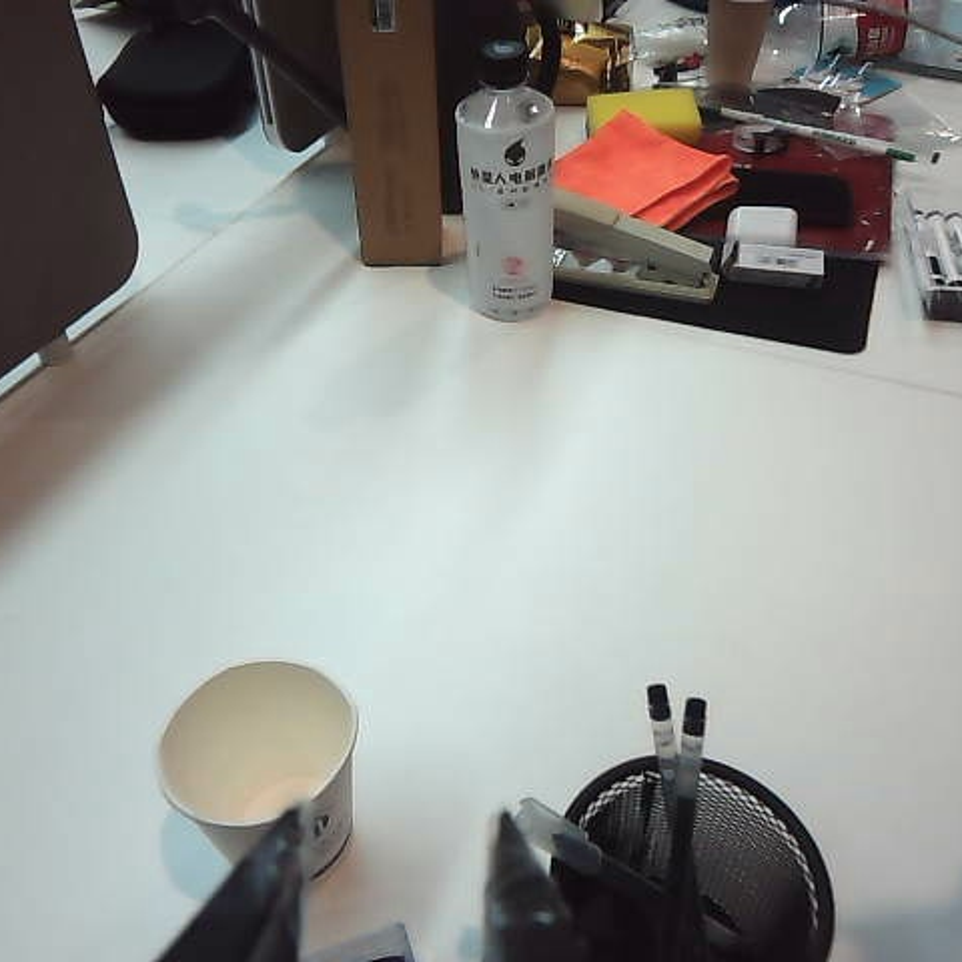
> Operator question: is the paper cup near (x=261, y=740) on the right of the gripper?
nope
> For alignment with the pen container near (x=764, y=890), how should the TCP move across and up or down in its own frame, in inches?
Shift 4.2 in right and 8.1 in down.
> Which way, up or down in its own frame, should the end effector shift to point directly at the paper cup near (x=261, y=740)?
It's down.
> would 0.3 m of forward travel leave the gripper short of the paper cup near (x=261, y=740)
nope
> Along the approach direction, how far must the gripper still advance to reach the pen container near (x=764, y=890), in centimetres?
Around 15.2 cm forward.
